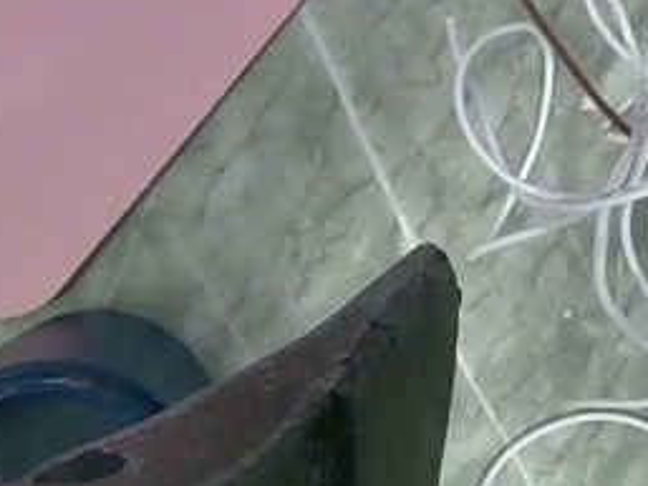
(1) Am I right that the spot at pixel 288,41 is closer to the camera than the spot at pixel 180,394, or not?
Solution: No.
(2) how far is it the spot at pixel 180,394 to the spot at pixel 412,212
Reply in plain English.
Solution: Best guess: 66 millimetres.
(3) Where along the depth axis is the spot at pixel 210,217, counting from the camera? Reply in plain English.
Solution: The spot at pixel 210,217 sits about 237 millimetres away.
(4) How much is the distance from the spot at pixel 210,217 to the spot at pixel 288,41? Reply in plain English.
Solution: Roughly 40 millimetres.
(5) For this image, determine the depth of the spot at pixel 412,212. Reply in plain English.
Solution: It's roughly 239 millimetres from the lens.
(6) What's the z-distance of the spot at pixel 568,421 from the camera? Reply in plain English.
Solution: I'd estimate 244 millimetres.
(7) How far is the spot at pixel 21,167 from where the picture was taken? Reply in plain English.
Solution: 231 millimetres.
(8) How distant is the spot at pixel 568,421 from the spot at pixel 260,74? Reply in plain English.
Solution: ~102 millimetres
